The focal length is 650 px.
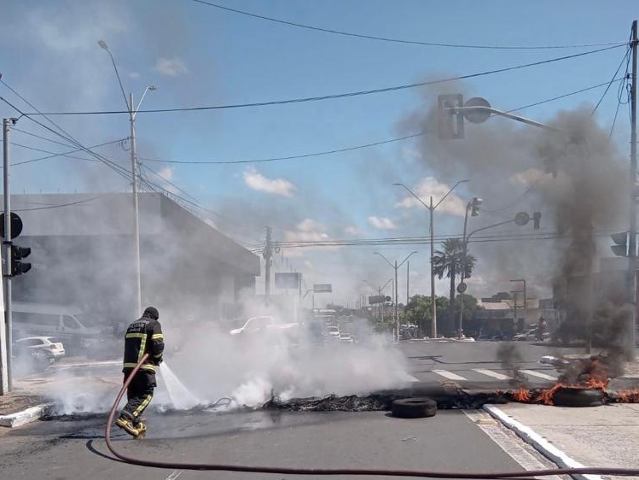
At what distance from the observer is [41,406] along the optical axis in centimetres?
1049

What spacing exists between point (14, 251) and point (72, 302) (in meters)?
13.7

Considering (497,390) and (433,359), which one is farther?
(433,359)

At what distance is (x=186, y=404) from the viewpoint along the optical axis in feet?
34.7

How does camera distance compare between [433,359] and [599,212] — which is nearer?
[599,212]

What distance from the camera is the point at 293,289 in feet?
117

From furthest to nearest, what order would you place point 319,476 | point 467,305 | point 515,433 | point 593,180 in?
1. point 467,305
2. point 593,180
3. point 515,433
4. point 319,476

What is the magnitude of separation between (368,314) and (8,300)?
25558 mm

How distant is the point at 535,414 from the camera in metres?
9.10

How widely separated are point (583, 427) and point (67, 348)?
22.5 metres

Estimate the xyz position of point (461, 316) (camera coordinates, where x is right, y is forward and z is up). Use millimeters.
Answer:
(7673, 35024, -4136)

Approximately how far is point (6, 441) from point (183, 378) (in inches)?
195

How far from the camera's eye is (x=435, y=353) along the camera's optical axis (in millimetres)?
24176

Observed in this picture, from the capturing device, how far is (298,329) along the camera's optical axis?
1991 centimetres

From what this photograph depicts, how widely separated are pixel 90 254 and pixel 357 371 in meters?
13.0

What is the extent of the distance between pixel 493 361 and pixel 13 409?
1431 cm

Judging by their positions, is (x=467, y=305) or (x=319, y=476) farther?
(x=467, y=305)

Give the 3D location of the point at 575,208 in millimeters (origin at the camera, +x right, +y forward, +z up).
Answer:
(5085, 12809, 618)

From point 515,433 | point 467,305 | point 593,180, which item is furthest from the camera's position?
point 467,305

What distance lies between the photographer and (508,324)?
4732cm

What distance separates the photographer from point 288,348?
1672 centimetres

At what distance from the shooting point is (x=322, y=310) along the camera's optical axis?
111 ft

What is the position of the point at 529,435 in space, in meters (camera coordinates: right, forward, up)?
(2.43, 7.48, -2.26)
